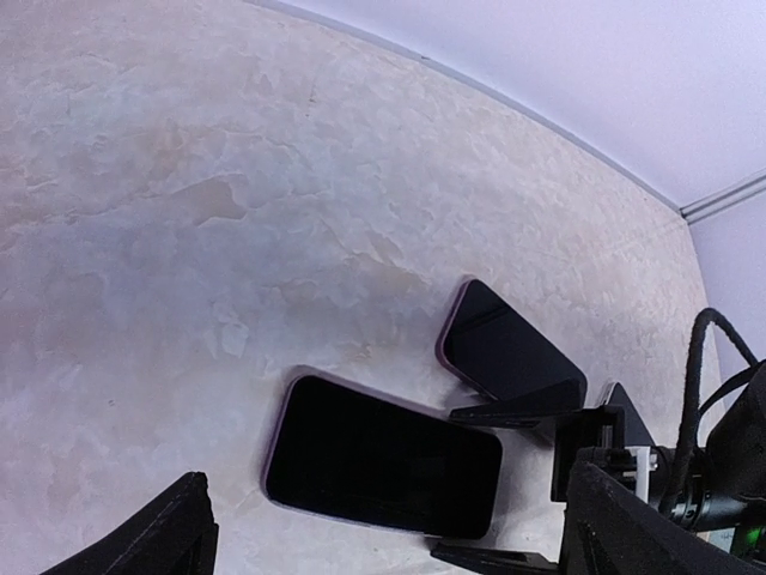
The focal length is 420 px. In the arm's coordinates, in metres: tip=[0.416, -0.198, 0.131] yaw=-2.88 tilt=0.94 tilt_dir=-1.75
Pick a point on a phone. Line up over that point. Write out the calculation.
Phone: at (360, 458)
Going straight down, the gripper lands at: (268, 469)
Offset right in the image ≈ 0.049 m
Offset up in the image ≈ 0.006 m
Image right, in the arm's axes = (cos(yaw), sin(yaw)) = (cos(-2.88), sin(-2.88)) = (-0.966, -0.259)
Image up, in the arm's axes = (-sin(yaw), cos(yaw)) = (0.259, -0.966)
Move = offset right · image right + offset up · image up = 0.049 · (-0.966, -0.259) + 0.006 · (0.259, -0.966) = (-0.046, -0.018) m
Target = tip + move = (0.416, -0.198) + (-0.046, -0.018) = (0.370, -0.216) m
Length of the move = √((-0.046)² + (-0.018)²) = 0.049 m
Already lined up (within 0.02 m)? 0.049 ≥ 0.02, so no
